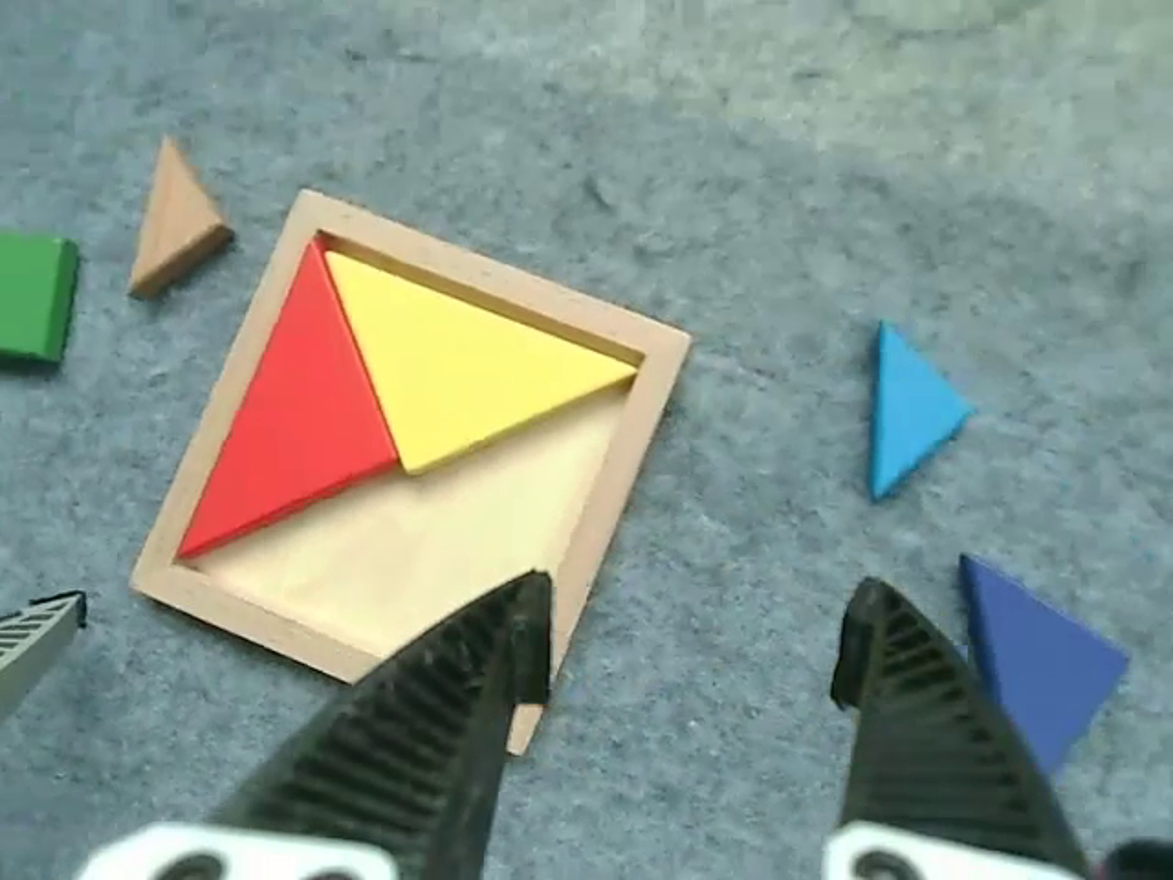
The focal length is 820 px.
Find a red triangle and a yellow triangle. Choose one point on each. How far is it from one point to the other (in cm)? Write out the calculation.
Red triangle: at (306, 435), depth ≈ 22.9 cm
Yellow triangle: at (462, 374), depth ≈ 22.6 cm
Difference across the image ≈ 4.6 cm
Depth difference = 22.9 − 22.6 = 0.3 cm
Straight-line distance = √(difference across the image² + depth difference²) = √(4.6² + 0.3²) = 4.6 cm
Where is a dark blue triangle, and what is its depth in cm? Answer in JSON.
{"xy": [1049, 670], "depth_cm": 20.6}
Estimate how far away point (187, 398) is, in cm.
24.3
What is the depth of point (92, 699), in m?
0.237
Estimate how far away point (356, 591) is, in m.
0.231
